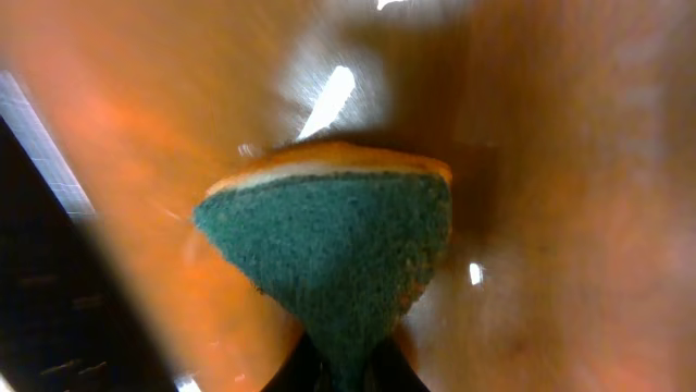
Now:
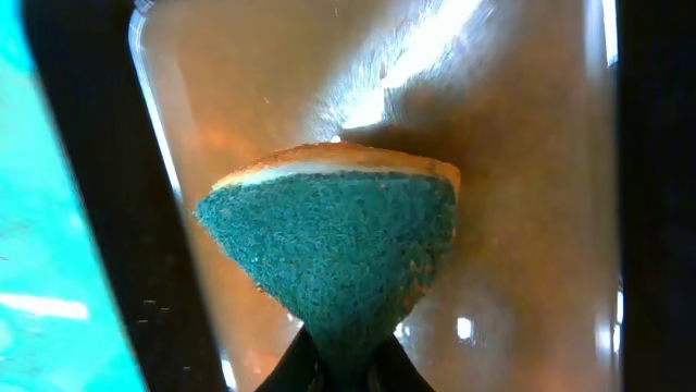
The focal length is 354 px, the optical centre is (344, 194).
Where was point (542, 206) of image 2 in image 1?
[612, 161]
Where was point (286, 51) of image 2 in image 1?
out of view
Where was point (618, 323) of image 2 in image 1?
out of view
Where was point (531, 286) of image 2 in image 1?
[599, 276]
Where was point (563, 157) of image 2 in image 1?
[647, 79]
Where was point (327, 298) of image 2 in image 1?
moved
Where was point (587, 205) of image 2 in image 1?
[687, 149]
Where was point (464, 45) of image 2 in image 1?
out of view
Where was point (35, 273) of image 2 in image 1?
out of view
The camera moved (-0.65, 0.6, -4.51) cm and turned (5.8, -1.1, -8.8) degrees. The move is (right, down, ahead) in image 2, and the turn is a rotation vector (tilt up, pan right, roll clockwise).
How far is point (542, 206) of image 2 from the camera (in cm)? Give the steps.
Match in image 1: (612, 161)
Lens distortion: small
Without the rotation = (612, 161) rotated by (-5.8, 1.1, 8.8) degrees = (622, 239)
Disparity in x = 622 - 542 = 80 px
Pixels from centre = 622 - 344 = 278 px
Depth = (focal length * move right - pixels from centre * move ahead) / disparity = (354 * (-0.65) - 278 * (-4.51)) / 80 = (-230.1 - (-1253.78)) / 80 = 1023.68 / 80 = 12.8 cm
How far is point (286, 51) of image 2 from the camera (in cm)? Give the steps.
Match in image 1: out of view, so can't triangulate
Estimated depth: about 13.1 cm
